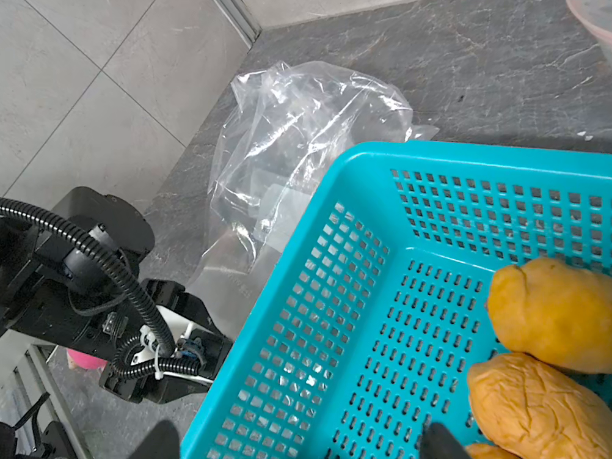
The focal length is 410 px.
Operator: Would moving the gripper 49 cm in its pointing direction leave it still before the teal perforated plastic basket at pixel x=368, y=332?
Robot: No
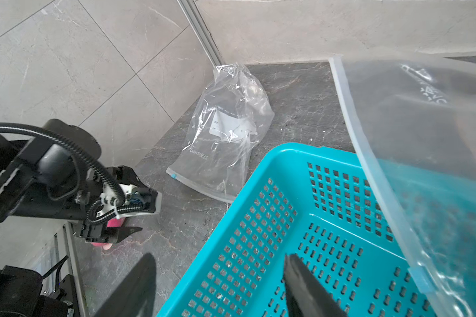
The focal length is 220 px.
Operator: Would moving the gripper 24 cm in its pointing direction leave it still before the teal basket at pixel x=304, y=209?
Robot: No
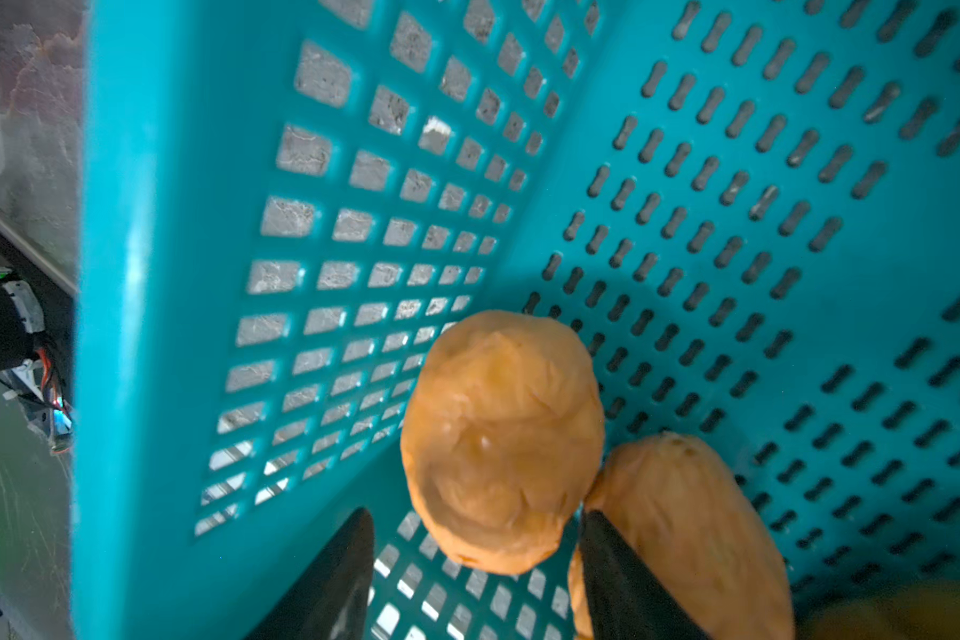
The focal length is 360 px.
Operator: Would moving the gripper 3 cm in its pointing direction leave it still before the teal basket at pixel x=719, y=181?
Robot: Yes
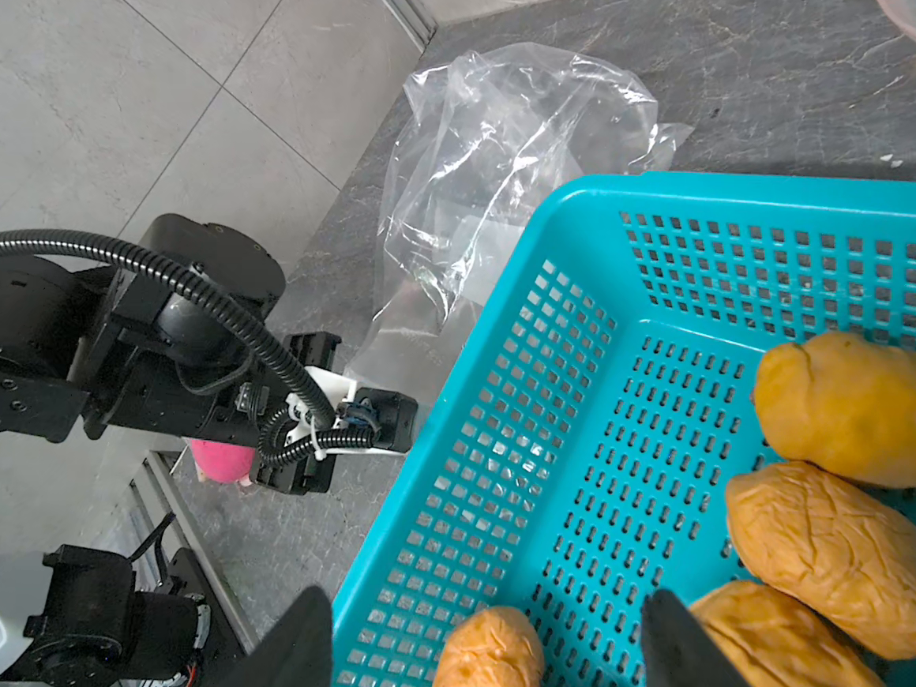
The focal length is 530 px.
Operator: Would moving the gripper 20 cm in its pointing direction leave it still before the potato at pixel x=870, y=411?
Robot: No
